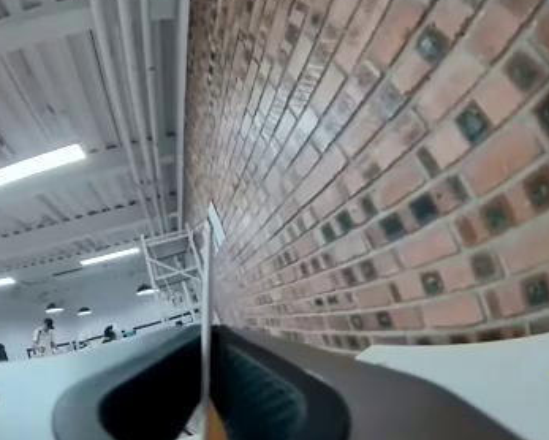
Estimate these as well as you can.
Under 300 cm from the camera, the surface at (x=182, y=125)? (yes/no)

Yes

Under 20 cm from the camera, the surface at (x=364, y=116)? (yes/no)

No

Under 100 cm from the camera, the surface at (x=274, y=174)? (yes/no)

Yes

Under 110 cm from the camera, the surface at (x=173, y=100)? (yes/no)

No

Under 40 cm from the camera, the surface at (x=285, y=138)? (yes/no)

No

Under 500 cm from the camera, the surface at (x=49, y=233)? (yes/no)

Yes

